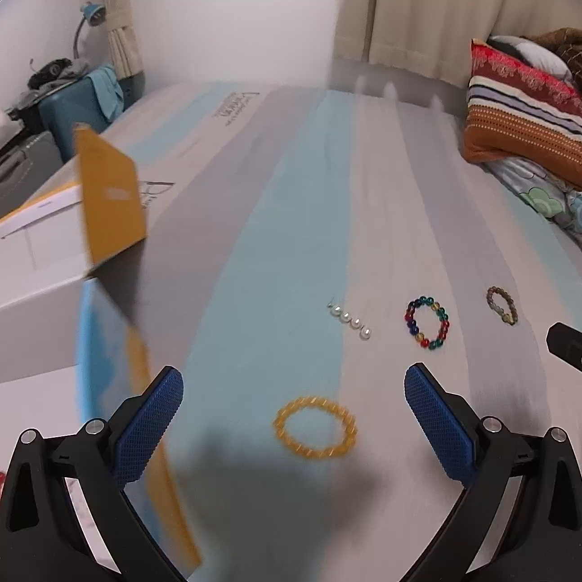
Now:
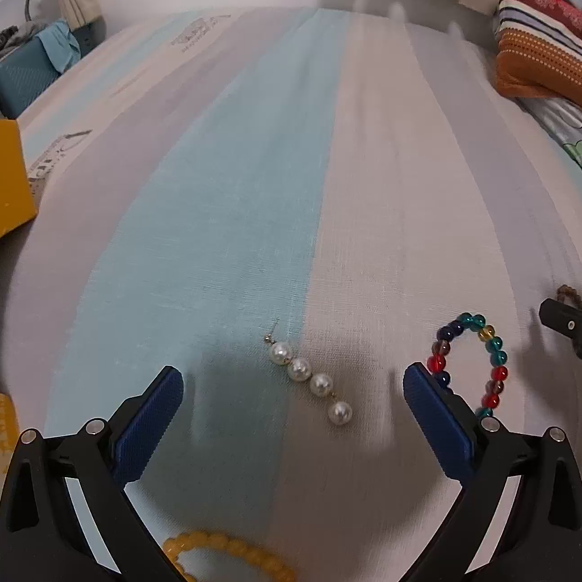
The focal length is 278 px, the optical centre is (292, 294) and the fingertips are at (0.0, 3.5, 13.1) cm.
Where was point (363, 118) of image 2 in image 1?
[367, 195]
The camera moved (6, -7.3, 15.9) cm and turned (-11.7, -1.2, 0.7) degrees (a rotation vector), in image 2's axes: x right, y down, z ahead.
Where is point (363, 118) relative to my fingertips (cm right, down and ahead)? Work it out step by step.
In image 1: (367, 195)
Lens distortion: too large to triangulate
Depth ≈ 24.3 cm
Right of the camera ≈ 7.5 cm
Down from the camera ≈ -18.7 cm
From the fingertips = (right, down, depth) - fingertips = (7.5, -18.7, 24.3) - (0.0, 3.5, 13.1) = (7.5, -22.2, 11.2) cm
Is that point where the fingertips would close? no
